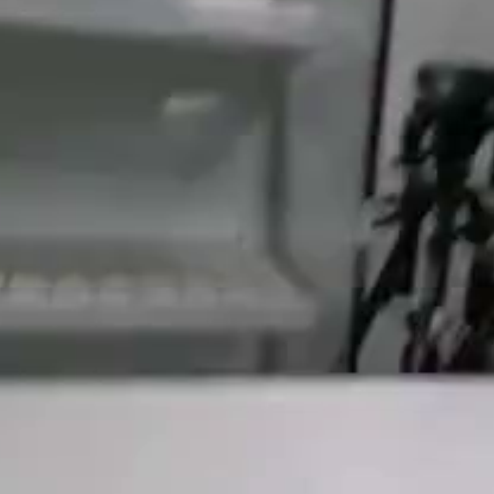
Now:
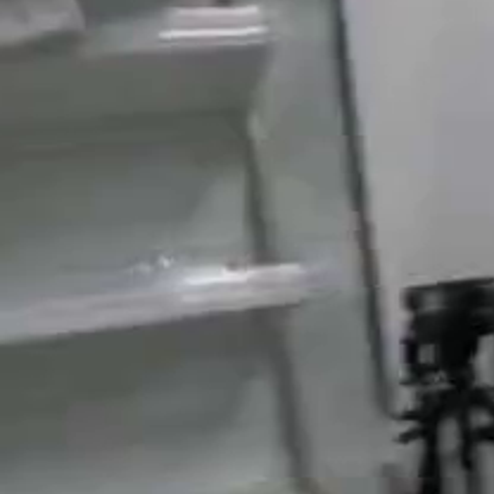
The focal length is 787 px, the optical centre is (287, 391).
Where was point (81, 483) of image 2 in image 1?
[54, 199]
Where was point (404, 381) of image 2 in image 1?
[397, 161]
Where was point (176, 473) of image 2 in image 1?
[151, 210]
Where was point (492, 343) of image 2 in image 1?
[493, 140]
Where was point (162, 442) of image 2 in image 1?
[142, 175]
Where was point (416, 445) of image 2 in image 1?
[393, 233]
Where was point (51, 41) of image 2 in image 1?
out of view
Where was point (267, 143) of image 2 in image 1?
out of view
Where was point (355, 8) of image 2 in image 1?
out of view
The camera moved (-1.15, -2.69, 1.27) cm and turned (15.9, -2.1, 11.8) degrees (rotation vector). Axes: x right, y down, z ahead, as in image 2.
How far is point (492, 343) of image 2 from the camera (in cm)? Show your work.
Match in image 1: (493, 140)
Lens distortion: small
With the camera's turn undone = (493, 140) rotated by (-15.9, 2.1, -11.8) degrees = (481, 326)
Parallax in y = 326 - 343 = -17 px
Pixels from centre = 326 - 391 = -65 px
Depth = (focal length * move down - pixels from centre * move ahead) / parallax = (787 * (-2.69) - (-65) * 1.27) / (-17) = (-2117.03 - (-82.55)) / (-17) = -2034.48 / (-17) = 119.7 cm
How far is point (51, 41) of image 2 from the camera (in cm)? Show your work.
Match in image 1: out of view, so can't triangulate
Estimated depth ~ 95.9 cm
